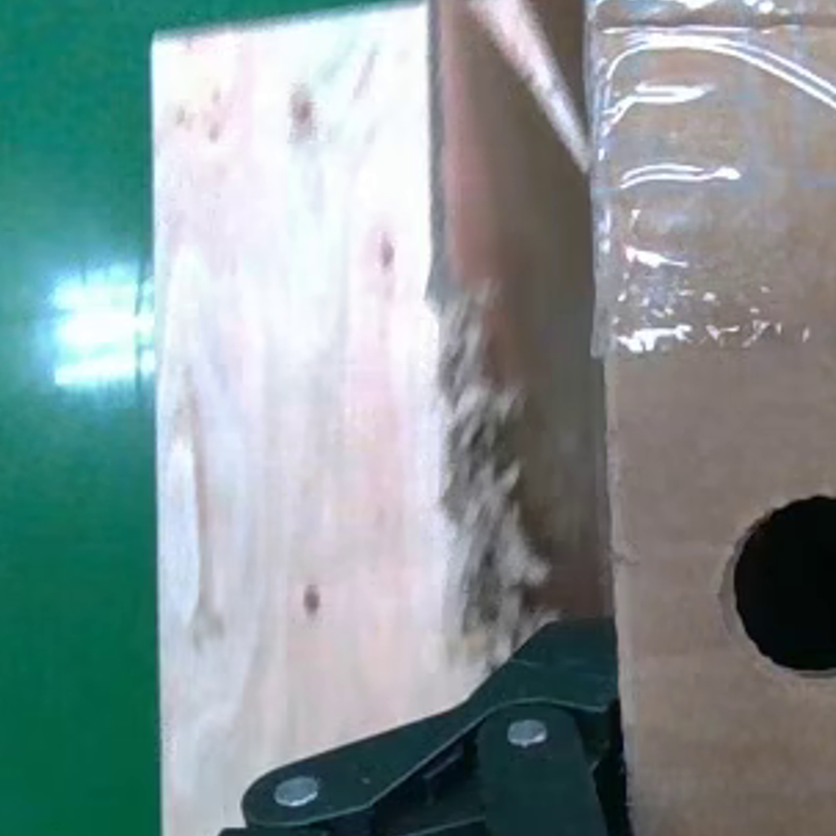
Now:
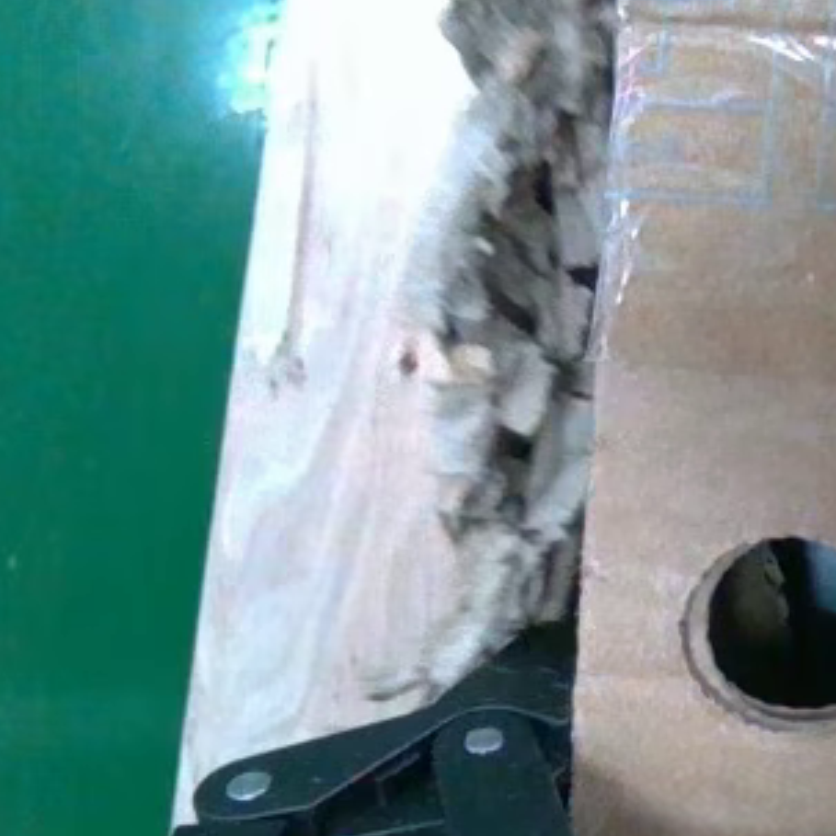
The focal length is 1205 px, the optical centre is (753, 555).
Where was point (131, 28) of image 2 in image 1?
[8, 363]
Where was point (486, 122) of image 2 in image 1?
[437, 545]
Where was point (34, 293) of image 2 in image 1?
out of view
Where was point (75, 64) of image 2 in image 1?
out of view
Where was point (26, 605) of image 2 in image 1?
out of view
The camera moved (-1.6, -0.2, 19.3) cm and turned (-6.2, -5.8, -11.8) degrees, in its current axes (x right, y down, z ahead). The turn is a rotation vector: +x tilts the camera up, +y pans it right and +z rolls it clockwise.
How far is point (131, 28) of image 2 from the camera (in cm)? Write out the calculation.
Same point in image 1: (8, 363)
Lens distortion: small
Without the rotation = (8, 363) rotated by (6.2, 5.8, 11.8) degrees = (213, 107)
Shift in x = 213 - 131 = 82 px
Pixels from centre = 213 - 753 = -540 px
Depth = (focal length × move right - pixels from centre × move ahead) / shift = (1205 × (-1.6) - (-540) × 19.3) / 82 = (-1928 - (-10422)) / 82 = 8494 / 82 = 103.6 cm
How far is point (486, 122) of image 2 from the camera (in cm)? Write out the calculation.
Same point in image 1: (437, 545)
Lens distortion: small
Without the rotation = (437, 545) rotated by (6.2, 5.8, 11.8) degrees = (583, 365)
Shift in y = 365 - 122 = 243 px
Pixels from centre = 365 - 555 = -190 px
Depth = (focal length × move down - pixels from centre × move ahead) / shift = (1205 × (-0.2) - (-190) × 19.3) / 243 = (-241 - (-3667)) / 243 = 3426 / 243 = 14.1 cm
